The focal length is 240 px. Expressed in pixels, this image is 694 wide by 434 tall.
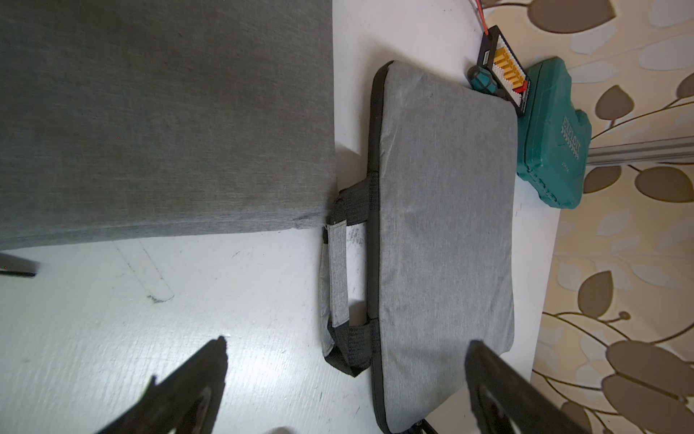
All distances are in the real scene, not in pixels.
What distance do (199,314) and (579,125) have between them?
0.712m

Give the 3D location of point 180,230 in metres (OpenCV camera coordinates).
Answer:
(-0.104, 0.009, 0.153)

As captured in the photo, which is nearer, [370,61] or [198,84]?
[198,84]

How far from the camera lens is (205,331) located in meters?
0.189

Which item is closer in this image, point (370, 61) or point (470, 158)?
point (370, 61)

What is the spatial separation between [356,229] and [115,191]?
19.1 centimetres

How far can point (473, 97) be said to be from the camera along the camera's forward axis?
1.042ft

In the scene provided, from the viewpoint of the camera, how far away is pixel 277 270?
218 millimetres

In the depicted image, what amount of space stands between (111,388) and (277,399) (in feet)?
0.406

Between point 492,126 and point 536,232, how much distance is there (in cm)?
32.5

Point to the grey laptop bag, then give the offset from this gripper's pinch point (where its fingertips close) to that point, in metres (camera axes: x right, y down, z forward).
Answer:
[443, 225], offset (0.119, -0.039, 0.201)

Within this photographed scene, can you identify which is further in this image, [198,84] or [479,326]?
[479,326]

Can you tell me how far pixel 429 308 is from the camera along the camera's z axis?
29.3 cm

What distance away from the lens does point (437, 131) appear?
0.282 m

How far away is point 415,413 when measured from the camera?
0.297 metres

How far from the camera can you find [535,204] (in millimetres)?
523

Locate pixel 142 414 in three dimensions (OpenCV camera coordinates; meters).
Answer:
(-0.051, 0.047, 0.061)

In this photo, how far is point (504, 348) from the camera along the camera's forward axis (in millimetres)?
410
